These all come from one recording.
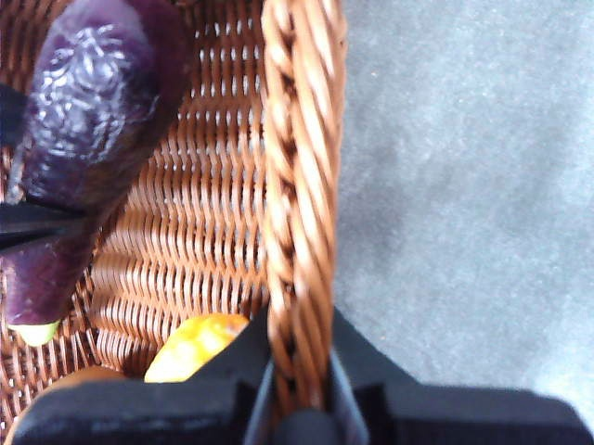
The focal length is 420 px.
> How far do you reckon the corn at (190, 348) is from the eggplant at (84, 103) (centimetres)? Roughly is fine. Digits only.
9
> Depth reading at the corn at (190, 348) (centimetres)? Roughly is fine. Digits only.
14
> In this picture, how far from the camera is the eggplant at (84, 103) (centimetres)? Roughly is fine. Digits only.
13
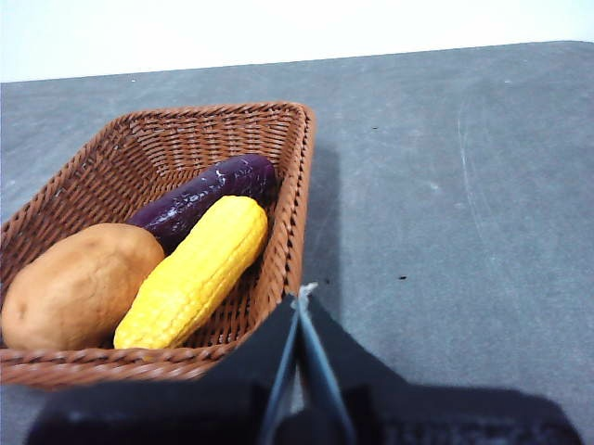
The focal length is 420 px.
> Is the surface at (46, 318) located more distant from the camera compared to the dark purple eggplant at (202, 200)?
no
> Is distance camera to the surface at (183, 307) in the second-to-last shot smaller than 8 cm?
no
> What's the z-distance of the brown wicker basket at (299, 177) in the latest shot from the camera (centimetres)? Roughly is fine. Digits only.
30
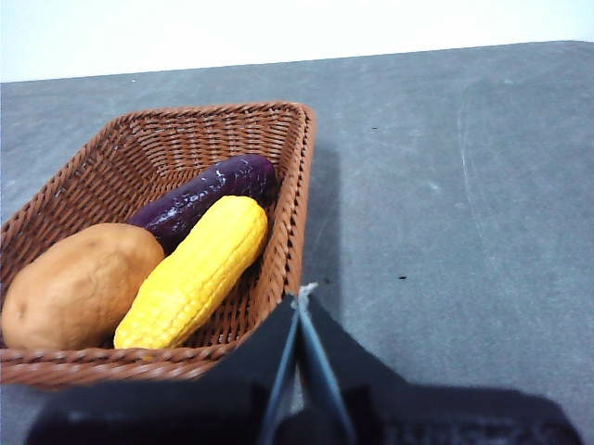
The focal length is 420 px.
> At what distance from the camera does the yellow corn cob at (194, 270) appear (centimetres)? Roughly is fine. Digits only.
24
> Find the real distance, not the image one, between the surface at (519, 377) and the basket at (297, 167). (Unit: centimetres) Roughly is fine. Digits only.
19
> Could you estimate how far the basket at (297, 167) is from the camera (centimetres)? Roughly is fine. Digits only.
31
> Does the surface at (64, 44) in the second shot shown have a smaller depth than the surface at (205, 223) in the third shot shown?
no
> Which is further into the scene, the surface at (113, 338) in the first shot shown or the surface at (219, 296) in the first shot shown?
surface at (113, 338) in the first shot shown
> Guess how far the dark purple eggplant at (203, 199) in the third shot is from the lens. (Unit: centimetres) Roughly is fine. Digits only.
31
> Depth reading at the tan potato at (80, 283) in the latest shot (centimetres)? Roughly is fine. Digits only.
22
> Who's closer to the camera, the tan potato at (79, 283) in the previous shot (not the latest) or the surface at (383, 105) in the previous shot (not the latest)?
tan potato at (79, 283) in the previous shot (not the latest)
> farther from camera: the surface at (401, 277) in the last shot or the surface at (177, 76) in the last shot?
surface at (177, 76) in the last shot
